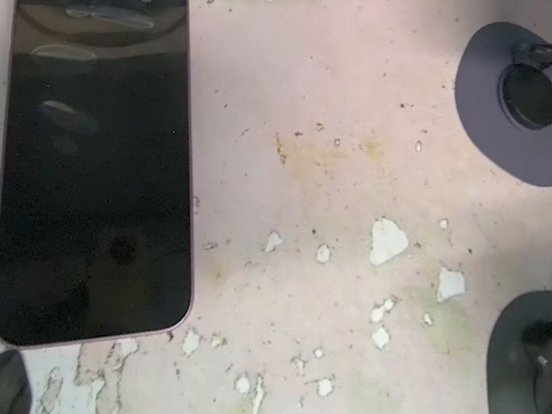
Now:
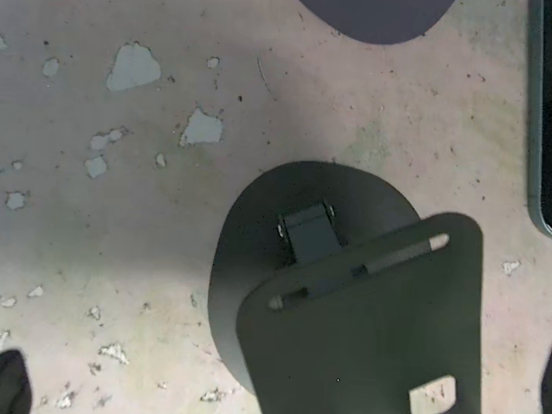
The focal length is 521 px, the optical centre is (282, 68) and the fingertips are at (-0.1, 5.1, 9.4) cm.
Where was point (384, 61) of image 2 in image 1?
out of view
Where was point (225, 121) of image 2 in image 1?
[465, 273]
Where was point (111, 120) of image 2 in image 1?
[382, 291]
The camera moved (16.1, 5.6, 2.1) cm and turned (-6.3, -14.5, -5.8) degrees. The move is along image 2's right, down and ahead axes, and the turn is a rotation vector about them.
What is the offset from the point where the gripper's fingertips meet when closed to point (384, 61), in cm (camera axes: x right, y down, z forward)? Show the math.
Match in image 1: out of view, so can't triangulate
Estimated depth ≈ 21.5 cm
Right of the camera = (x − centre x) × depth ÷ focal length = (384 − 282) × 21.5 ÷ 521 = 4.2 cm
Down from the camera = (y − centre y) × depth ÷ focal length = (61 − 68) × 21.5 ÷ 521 = -0.3 cm
Offset = (right, down, depth) − fingertips = (4.2, -0.3, 21.5) − (-0.1, 5.1, 9.4) = (4.3, -5.4, 12.1) cm
Between the fingers? no
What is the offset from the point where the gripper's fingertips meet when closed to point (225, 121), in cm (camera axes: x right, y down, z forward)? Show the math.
Match in image 1: (465, 273)
Lens distortion: small
With the camera's turn undone = (465, 273) rotated by (6.3, 14.5, 5.8) degrees = (597, 256)
Parallax in x = 597 − 225 = 372 px
Pixels from centre = 597 − 282 = 315 px
Depth = (focal length × move right − pixels from centre × move ahead) ÷ parallax = (521 × 16.1 − 315 × 2.1) ÷ 372 = (8388.1 − 661.5) ÷ 372 = 7726.6 ÷ 372 = 20.8 cm
Right of the camera = (x − centre x) × depth ÷ focal length = (225 − 282) × 20.8 ÷ 521 = -2.3 cm
Down from the camera = (y − centre y) × depth ÷ focal length = (121 − 68) × 20.8 ÷ 521 = 2.1 cm
Offset = (right, down, depth) − fingertips = (-2.3, 2.1, 20.8) − (-0.1, 5.1, 9.4) = (-2.2, -3.0, 11.4) cm
Between the fingers? no
